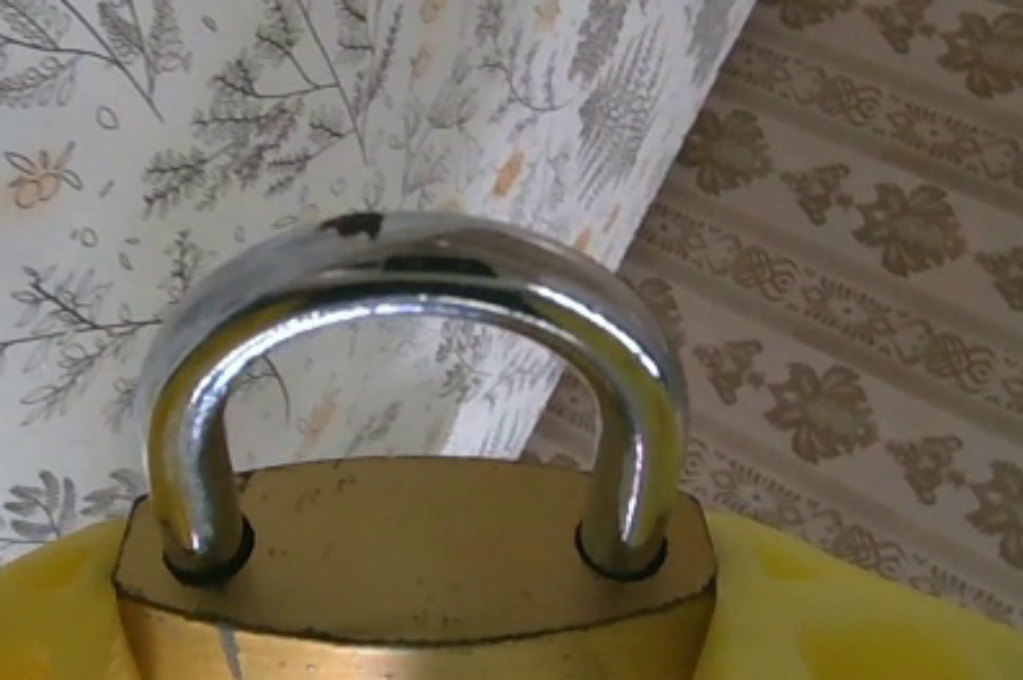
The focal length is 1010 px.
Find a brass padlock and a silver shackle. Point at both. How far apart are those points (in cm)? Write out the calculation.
Brass padlock: pixel (380, 642), depth ≈ 7.6 cm
Silver shackle: pixel (367, 264), depth ≈ 7.1 cm
Offset in the image plane ≈ 2.9 cm
Depth offset = 7.6 − 7.1 = 0.5 cm
Straight-line distance = √(offset in the image plane² + depth offset²) = √(2.9² + 0.5²) = 2.9 cm
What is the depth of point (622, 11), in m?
0.423
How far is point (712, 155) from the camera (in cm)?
73.6
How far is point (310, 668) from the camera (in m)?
0.077
